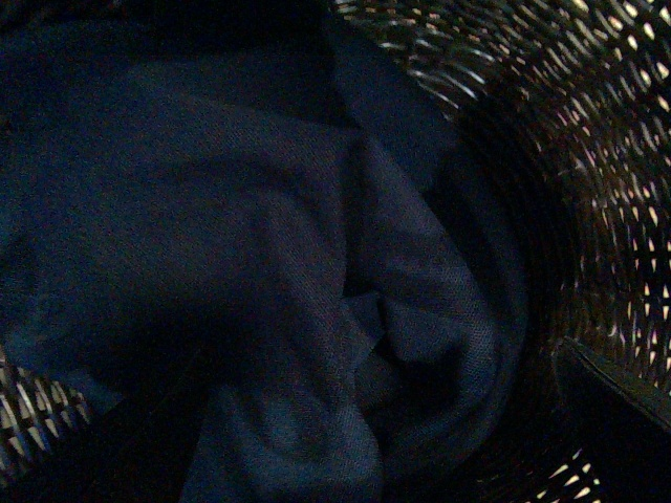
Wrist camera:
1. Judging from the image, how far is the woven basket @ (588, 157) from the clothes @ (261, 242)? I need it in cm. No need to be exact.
20 cm.
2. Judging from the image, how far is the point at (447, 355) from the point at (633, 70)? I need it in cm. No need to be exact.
16 cm.
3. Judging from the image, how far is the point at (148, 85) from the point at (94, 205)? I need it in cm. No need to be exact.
4 cm.
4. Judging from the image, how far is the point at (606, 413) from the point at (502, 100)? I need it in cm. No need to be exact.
20 cm.
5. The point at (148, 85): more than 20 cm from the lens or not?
No.
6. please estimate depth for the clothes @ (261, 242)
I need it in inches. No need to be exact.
5 in.
